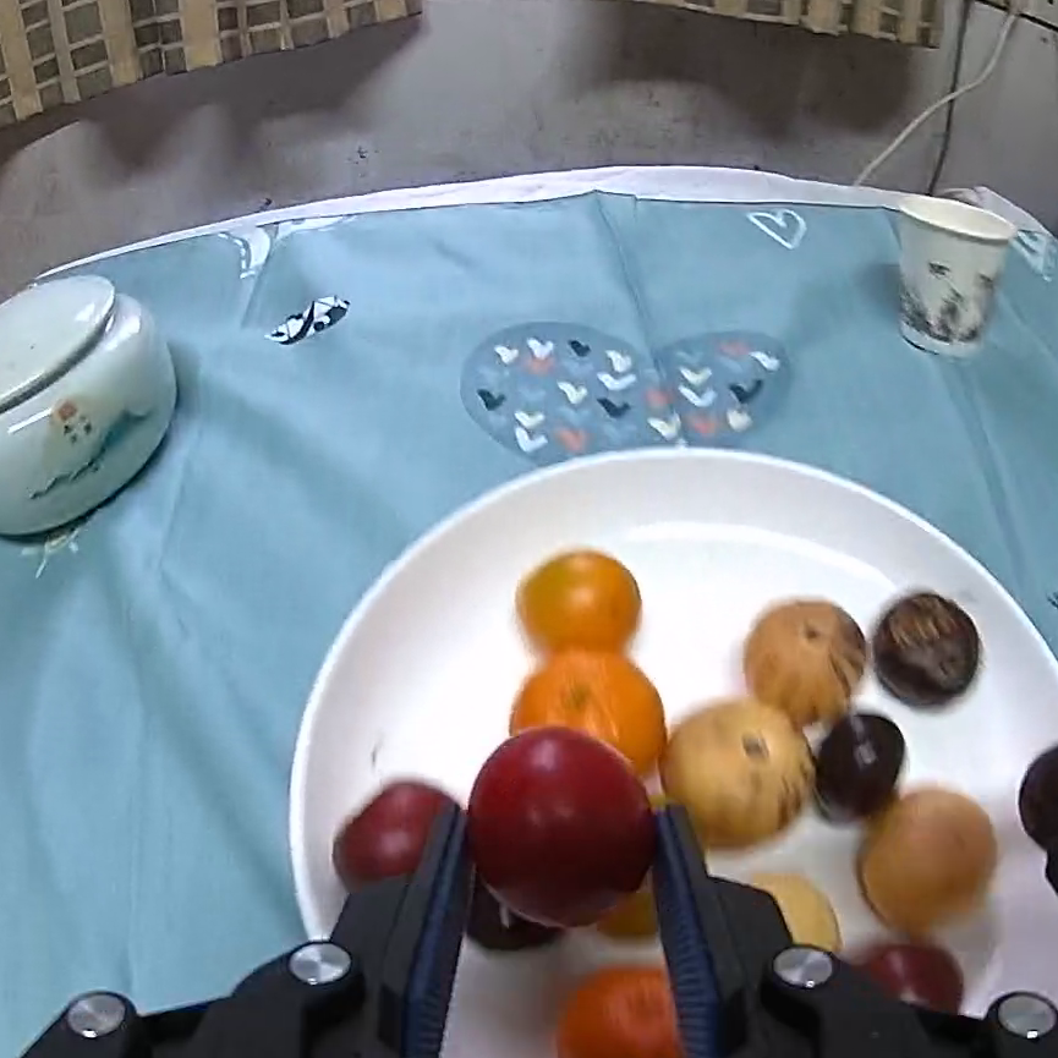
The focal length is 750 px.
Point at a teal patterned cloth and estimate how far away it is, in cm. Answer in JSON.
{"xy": [71, 719], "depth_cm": 24.2}
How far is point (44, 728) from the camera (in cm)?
23.9
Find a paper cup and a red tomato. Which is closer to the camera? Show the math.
Paper cup: pixel (948, 245), depth ≈ 32.7 cm
Red tomato: pixel (560, 818), depth ≈ 10.7 cm
Comparison: 10.7 < 32.7
Closer to the camera: red tomato
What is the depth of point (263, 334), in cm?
37.9
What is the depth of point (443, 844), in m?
0.105
